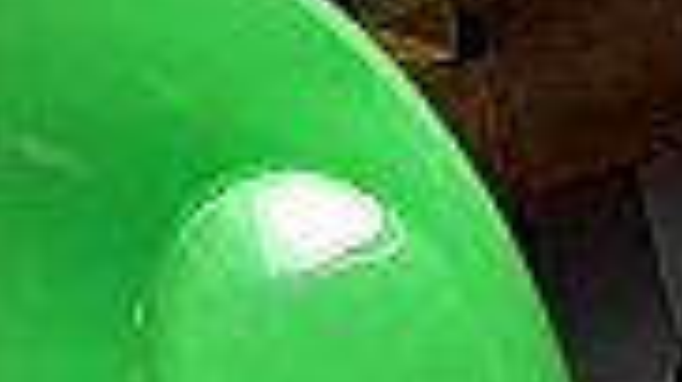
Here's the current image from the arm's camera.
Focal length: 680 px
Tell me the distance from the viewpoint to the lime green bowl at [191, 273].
0.194 m

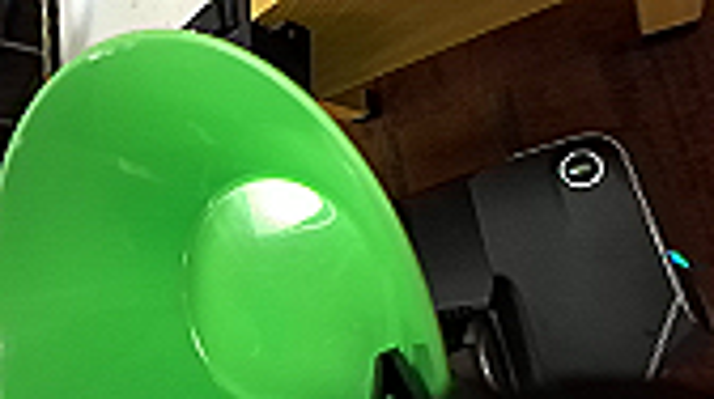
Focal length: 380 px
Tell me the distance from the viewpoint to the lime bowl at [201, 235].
0.193 m

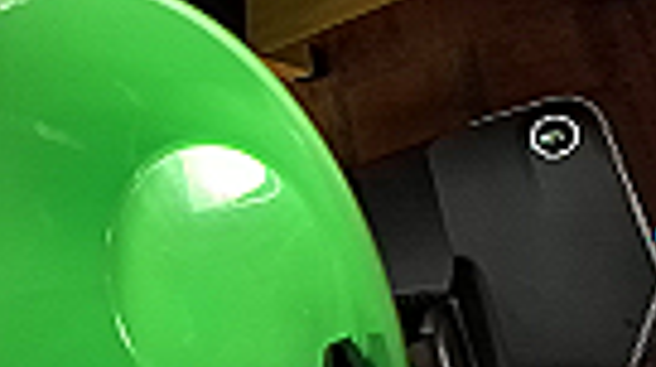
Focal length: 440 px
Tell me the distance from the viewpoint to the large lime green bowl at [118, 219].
0.188 m

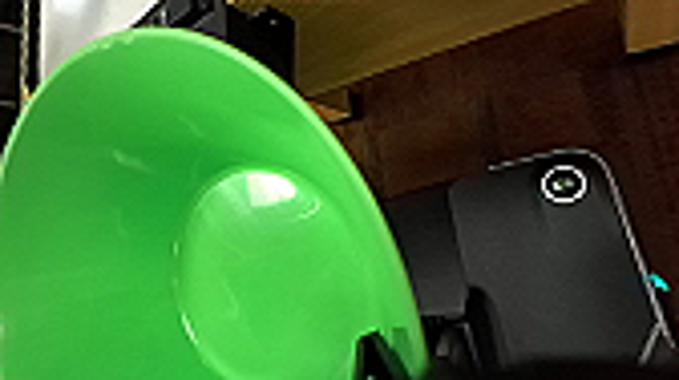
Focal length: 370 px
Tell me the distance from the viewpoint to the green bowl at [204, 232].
0.194 m

